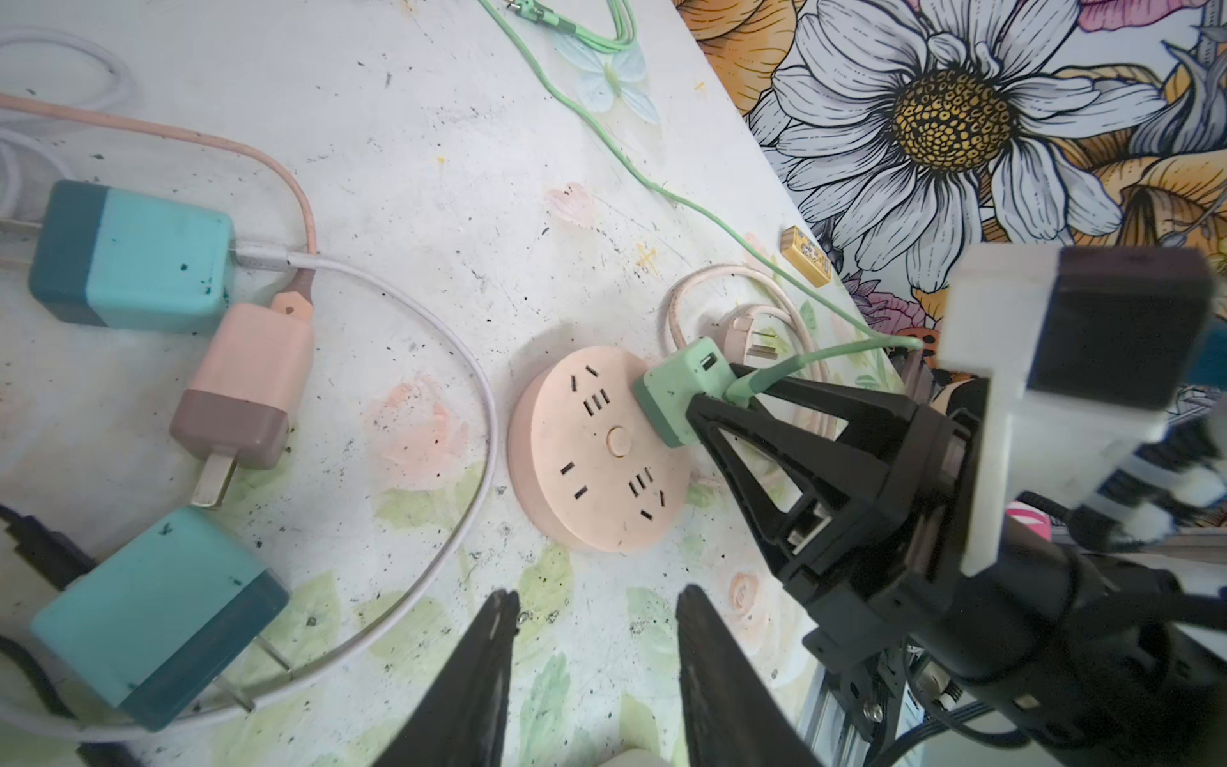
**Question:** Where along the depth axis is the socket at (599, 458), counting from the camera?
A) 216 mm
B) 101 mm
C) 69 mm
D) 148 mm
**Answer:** A)

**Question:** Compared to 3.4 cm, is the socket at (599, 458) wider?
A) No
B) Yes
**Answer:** B)

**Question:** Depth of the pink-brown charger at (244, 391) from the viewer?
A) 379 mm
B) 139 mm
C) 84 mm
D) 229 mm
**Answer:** B)

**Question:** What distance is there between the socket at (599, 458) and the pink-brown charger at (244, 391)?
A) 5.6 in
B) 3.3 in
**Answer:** A)

